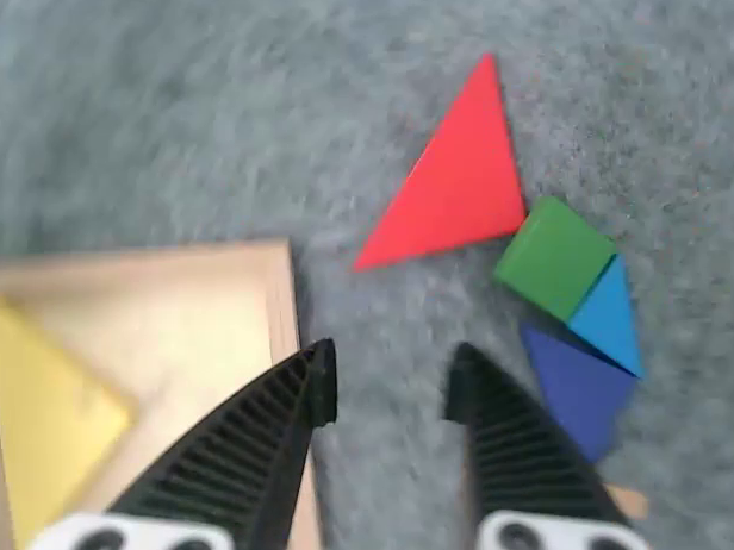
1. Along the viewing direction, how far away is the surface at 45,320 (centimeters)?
20.5 centimeters
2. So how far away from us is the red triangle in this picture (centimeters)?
20.5 centimeters
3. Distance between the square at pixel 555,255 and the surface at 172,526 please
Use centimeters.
16.7 centimeters
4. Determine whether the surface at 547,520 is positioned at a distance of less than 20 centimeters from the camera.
Yes
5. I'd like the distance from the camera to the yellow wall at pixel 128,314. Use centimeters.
Yellow wall not found
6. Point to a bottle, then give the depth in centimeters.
Bottle not visible
